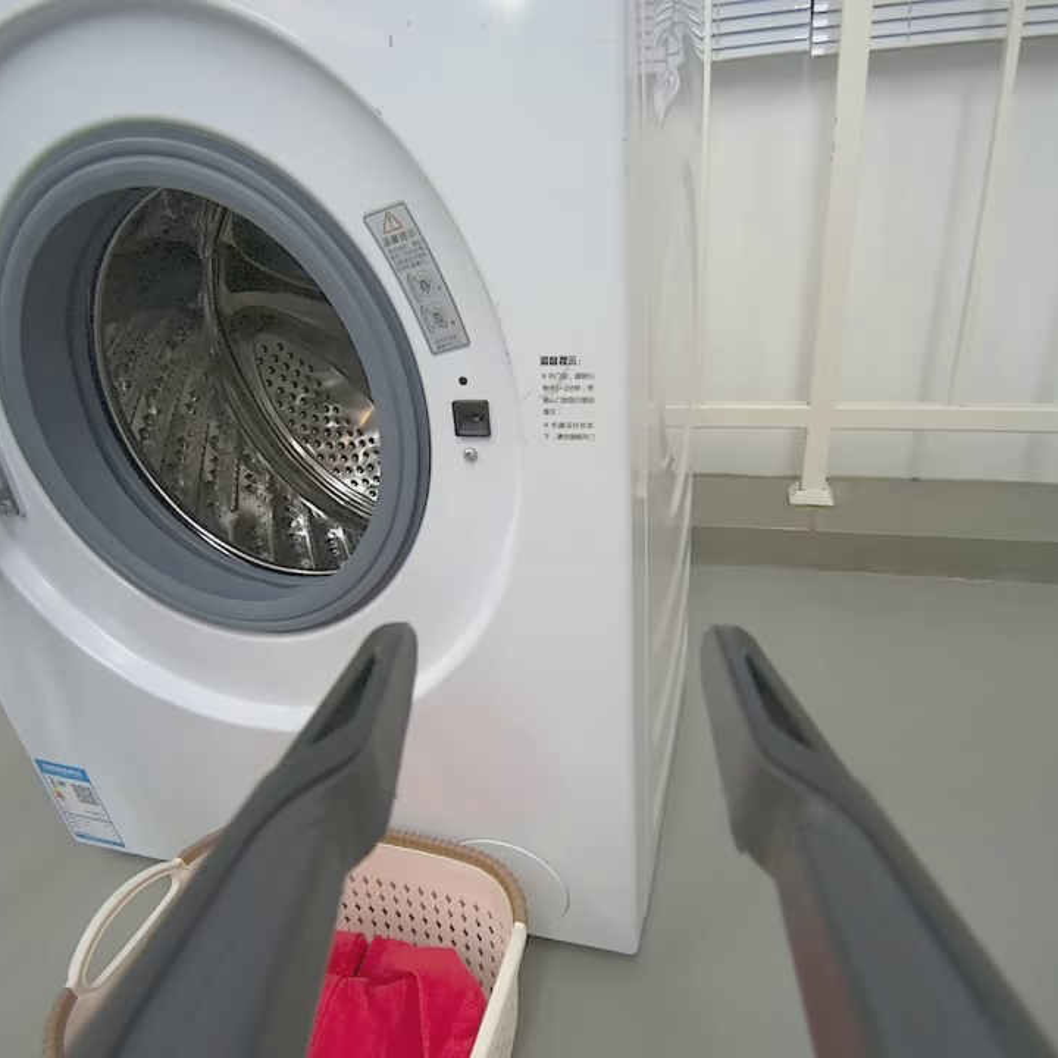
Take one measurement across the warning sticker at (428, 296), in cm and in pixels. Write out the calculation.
Real span ≈ 8.1 cm
Edge pixels: (383, 208), (455, 349)
Span in pixels = √((455 - 383)² + (349 - 208)²) = 158 px
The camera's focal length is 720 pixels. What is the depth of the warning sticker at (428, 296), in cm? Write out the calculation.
Distance = focal length · real span / span in pixels = 720 · 8.1 / 158 = 36.9 cm
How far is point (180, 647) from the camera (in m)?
0.566
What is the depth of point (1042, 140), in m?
0.943
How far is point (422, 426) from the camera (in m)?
0.429
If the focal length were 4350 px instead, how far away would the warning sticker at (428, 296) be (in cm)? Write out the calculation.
Distance = focal length · real span / span in pixels = 4350 · 8.1 / 158 = 223.0 cm
